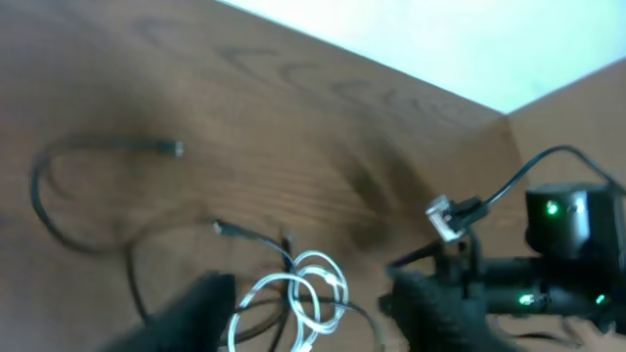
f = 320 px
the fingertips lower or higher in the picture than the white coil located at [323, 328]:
higher
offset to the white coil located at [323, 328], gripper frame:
right 10 millimeters / down 266 millimeters / forward 197 millimeters
